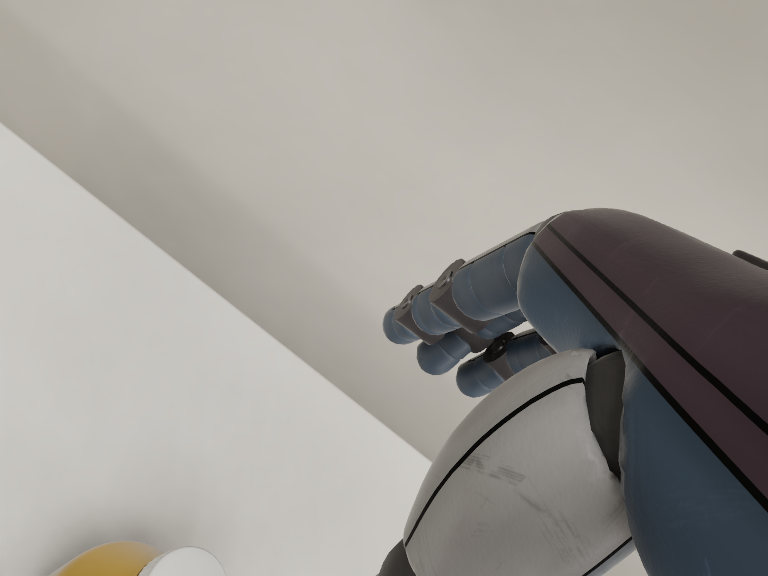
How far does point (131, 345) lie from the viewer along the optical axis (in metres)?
0.450

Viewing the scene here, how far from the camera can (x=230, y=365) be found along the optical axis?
49.1cm

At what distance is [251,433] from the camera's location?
0.475m

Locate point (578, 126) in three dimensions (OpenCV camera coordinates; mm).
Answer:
(167, -139, 545)

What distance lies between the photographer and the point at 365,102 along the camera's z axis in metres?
0.594

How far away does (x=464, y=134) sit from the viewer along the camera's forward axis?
58.3 cm

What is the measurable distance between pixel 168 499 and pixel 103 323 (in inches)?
5.11

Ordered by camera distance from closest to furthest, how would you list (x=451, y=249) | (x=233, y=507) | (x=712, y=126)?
(x=233, y=507) < (x=712, y=126) < (x=451, y=249)

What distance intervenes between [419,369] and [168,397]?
40.9 cm

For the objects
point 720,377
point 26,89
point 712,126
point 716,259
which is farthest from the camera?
point 26,89

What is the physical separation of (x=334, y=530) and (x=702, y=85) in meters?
0.444

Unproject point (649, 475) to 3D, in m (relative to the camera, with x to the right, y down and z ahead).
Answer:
(0.026, 0.019, 0.063)

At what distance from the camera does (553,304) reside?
0.096 m

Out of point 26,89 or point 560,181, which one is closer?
point 560,181

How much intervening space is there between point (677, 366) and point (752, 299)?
1.1 centimetres

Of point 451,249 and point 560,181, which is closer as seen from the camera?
point 560,181

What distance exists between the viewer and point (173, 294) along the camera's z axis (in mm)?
490

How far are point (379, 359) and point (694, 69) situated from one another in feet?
1.592

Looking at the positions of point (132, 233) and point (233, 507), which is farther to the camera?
point (132, 233)

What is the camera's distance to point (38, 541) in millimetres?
361

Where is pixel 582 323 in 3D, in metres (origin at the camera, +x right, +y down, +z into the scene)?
(0.027, 0.005, 0.087)

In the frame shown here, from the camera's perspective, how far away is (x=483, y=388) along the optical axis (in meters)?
0.185

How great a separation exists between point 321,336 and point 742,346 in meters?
0.774
